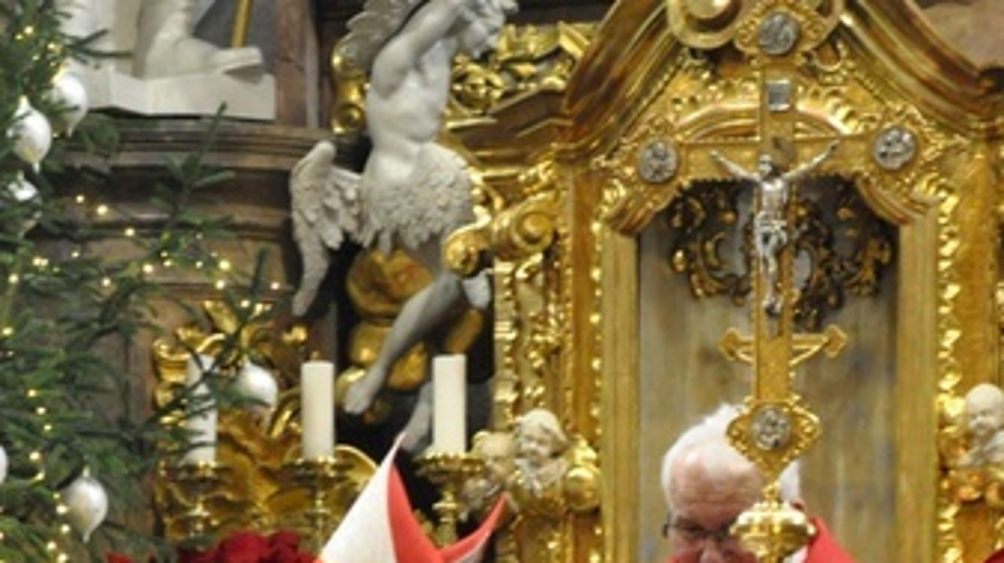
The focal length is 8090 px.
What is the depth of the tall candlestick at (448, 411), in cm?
1995.3
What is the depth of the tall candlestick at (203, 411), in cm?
1982.8
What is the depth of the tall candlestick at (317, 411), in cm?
2050.0
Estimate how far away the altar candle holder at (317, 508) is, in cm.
2065.6
